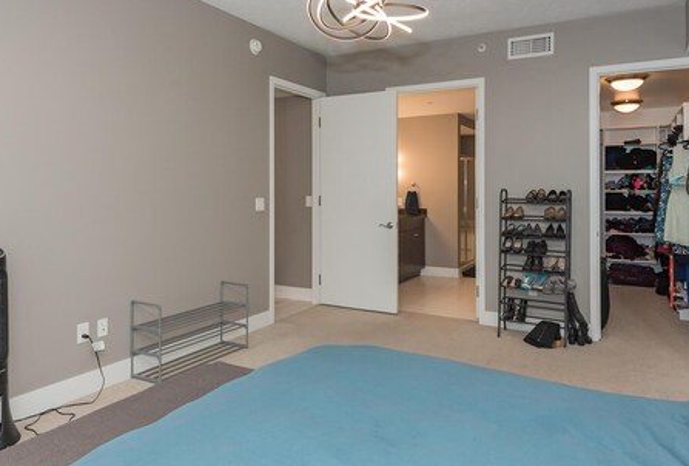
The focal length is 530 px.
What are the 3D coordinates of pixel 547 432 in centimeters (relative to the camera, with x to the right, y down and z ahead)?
(51, 50, 140)

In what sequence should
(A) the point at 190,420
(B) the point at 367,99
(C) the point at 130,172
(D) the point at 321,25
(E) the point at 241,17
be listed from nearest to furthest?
(A) the point at 190,420, (D) the point at 321,25, (C) the point at 130,172, (E) the point at 241,17, (B) the point at 367,99

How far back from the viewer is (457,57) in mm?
5025

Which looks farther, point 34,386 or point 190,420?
point 34,386

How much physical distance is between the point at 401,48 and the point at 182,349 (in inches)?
140

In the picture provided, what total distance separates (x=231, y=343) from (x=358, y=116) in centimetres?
258

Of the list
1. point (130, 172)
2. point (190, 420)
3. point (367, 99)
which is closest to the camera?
point (190, 420)

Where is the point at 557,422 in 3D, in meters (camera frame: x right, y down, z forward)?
(0.56, 0.49, 1.46)

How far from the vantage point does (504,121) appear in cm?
487

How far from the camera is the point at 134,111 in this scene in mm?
3453

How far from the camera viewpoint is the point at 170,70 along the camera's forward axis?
3.71m

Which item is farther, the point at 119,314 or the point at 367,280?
the point at 367,280

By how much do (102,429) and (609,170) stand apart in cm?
764

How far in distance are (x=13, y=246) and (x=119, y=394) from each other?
113 centimetres

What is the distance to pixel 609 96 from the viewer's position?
7.24 m

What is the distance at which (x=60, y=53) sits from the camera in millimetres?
2966

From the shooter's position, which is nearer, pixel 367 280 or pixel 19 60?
pixel 19 60

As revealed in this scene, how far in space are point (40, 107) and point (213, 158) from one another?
4.74 feet

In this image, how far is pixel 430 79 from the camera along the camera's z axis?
16.9ft

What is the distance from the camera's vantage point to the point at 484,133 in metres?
4.93

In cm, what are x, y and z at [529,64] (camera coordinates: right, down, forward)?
(167, -153, 473)

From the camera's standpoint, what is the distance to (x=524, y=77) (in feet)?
15.6

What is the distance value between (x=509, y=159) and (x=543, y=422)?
3746 mm
